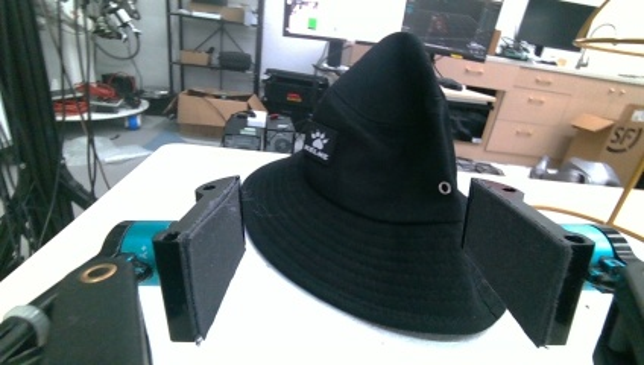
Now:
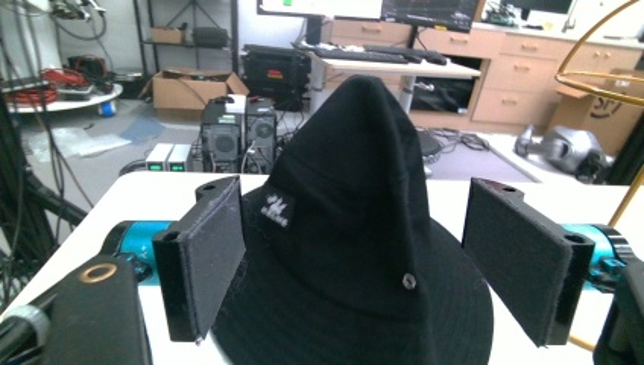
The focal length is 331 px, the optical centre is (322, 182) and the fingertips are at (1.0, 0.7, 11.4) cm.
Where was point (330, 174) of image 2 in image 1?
[370, 112]
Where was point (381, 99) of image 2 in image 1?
[419, 50]
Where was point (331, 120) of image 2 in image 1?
[373, 67]
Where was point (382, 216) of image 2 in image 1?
[419, 141]
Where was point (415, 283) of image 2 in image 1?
[450, 190]
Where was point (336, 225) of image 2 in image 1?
[374, 155]
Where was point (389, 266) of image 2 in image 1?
[425, 184]
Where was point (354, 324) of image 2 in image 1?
[391, 235]
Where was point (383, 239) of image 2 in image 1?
[419, 159]
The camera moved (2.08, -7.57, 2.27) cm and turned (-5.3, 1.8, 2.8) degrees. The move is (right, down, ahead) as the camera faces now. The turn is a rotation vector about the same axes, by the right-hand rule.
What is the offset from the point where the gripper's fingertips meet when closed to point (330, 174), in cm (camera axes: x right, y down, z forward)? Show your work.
Match in image 1: (370, 112)
Lens distortion: small
Without the rotation = (370, 112) rotated by (5.3, -1.8, -2.8) degrees = (356, 78)
Shift in y = 78 − 174 = -96 px
Pixels from centre = 78 − 182 = -104 px
Depth = (focal length × move down − pixels from centre × move ahead) ÷ shift = (331 × (-7.57) − (-104) × 2.27) ÷ (-96) = (-2505.67 − (-236.08)) ÷ (-96) = -2269.59 ÷ (-96) = 23.6 cm
Right of the camera = (x − centre x) × depth ÷ focal length = (330 − 322) × 23.6 ÷ 331 = 0.6 cm
Down from the camera = (y − centre y) × depth ÷ focal length = (174 − 182) × 23.6 ÷ 331 = -0.6 cm
From the fingertips = (right, down, depth) − fingertips = (0.6, -0.6, 23.6) − (1.0, 0.7, 11.4) = (-0.4, -1.3, 12.2) cm
Is that point where the fingertips would close? no
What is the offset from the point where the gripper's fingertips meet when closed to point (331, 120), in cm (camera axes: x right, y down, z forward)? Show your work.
Match in image 1: (373, 67)
Lens distortion: small
Without the rotation = (373, 67) rotated by (5.3, -1.8, -2.8) degrees = (358, 30)
Shift in y = 30 − 120 = -90 px
Pixels from centre = 30 − 182 = -152 px
Depth = (focal length × move down − pixels from centre × move ahead) ÷ shift = (331 × (-7.57) − (-152) × 2.27) ÷ (-90) = (-2505.67 − (-345.04)) ÷ (-90) = -2160.63 ÷ (-90) = 24.0 cm
Right of the camera = (x − centre x) × depth ÷ focal length = (331 − 322) × 24.0 ÷ 331 = 0.7 cm
Down from the camera = (y − centre y) × depth ÷ focal length = (120 − 182) × 24.0 ÷ 331 = -4.5 cm
From the fingertips = (right, down, depth) − fingertips = (0.7, -4.5, 24.0) − (1.0, 0.7, 11.4) = (-0.3, -5.2, 12.6) cm
Is that point where the fingertips would close? no
